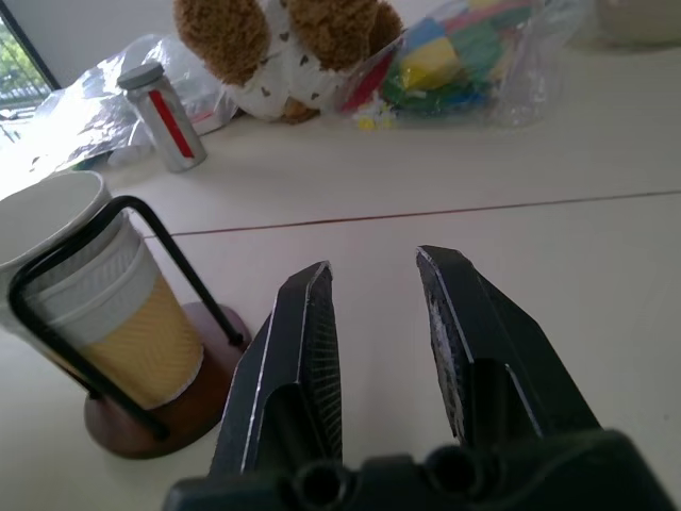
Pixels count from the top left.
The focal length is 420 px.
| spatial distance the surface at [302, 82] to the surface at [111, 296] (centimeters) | 33 |
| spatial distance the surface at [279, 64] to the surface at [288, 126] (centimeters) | 9 |
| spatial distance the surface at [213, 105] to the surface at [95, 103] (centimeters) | 16 |
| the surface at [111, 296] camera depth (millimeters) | 181 |
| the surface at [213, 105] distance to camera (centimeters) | 54 |
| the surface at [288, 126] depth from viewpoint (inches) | 20 |
